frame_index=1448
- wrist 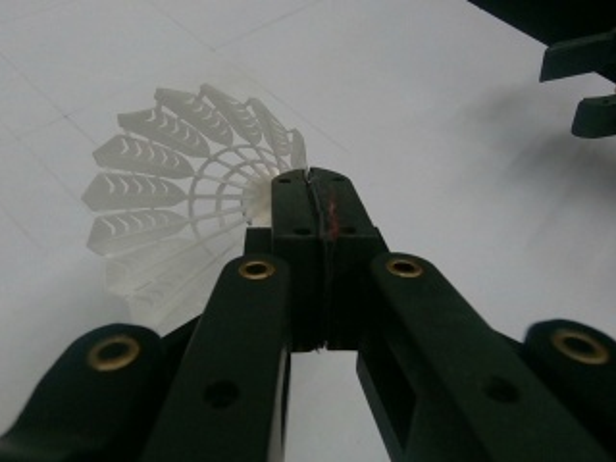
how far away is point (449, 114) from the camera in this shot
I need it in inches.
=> Approx. 13.0 inches
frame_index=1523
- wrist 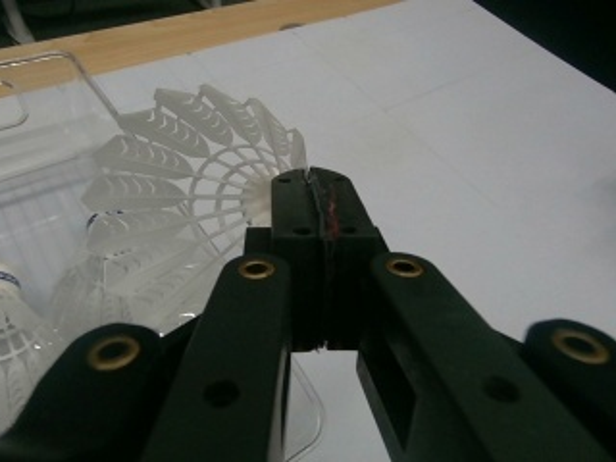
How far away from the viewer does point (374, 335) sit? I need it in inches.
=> Approx. 3.2 inches
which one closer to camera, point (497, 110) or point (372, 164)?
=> Point (372, 164)
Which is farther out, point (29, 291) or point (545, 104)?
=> Point (545, 104)
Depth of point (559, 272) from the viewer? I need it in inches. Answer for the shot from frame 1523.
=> Approx. 12.3 inches
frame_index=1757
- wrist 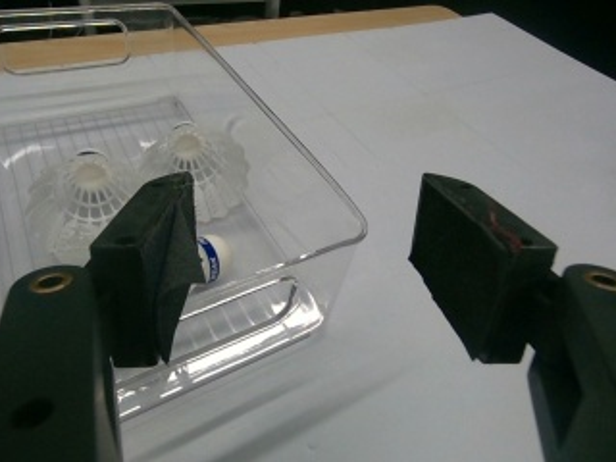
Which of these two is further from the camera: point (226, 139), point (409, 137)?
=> Point (409, 137)
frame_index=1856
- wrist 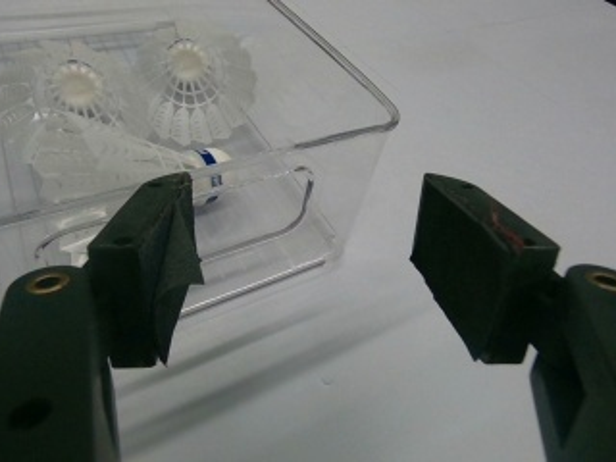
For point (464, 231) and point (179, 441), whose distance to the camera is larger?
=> Point (179, 441)
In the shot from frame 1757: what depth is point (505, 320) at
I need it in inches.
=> Approx. 3.3 inches
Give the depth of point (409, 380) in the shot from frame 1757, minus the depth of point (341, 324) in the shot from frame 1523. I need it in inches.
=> 4.9 inches
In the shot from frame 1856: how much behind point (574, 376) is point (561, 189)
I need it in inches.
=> Approx. 7.8 inches
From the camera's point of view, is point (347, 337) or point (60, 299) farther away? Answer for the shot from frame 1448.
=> Point (60, 299)
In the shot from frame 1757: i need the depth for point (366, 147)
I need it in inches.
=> Approx. 13.9 inches
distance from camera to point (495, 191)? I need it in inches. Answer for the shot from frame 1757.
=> Approx. 13.4 inches
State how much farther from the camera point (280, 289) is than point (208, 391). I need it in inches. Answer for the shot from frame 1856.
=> Approx. 1.3 inches
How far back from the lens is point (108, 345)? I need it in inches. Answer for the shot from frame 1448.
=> Approx. 2.4 inches
